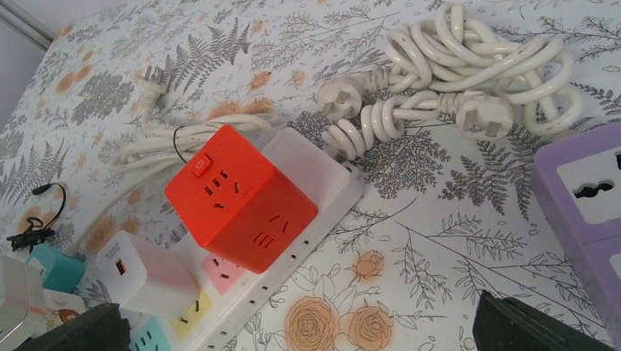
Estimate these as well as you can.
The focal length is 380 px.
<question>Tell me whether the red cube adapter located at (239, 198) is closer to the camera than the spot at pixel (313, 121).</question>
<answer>yes</answer>
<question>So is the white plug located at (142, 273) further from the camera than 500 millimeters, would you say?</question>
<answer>no</answer>
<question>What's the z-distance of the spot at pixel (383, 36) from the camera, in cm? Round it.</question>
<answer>approx. 34 centimeters</answer>
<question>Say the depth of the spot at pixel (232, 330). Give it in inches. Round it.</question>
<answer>approx. 10 inches</answer>
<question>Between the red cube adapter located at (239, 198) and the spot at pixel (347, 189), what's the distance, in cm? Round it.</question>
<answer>approx. 8 centimeters</answer>
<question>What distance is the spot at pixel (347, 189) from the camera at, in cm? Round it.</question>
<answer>approx. 26 centimeters</answer>
